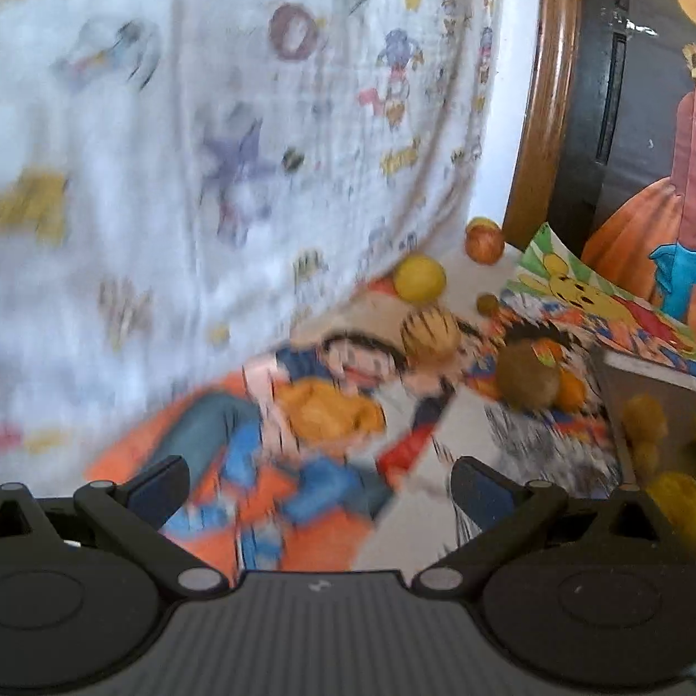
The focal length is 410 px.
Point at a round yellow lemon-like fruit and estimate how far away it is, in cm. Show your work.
Location: (420, 278)
Edges: (401, 262), (437, 297)
Size in the image = √((437 − 401)² + (297 − 262)²) = 50 px
Physical size ≈ 5.5 cm
Depth = focal length × physical size / size in the image = 410 × 5.5 / 50 = 45.1 cm
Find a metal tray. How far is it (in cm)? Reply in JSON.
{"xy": [623, 376], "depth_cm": 37.4}
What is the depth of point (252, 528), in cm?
20.1
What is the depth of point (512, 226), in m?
0.662
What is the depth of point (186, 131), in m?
0.155
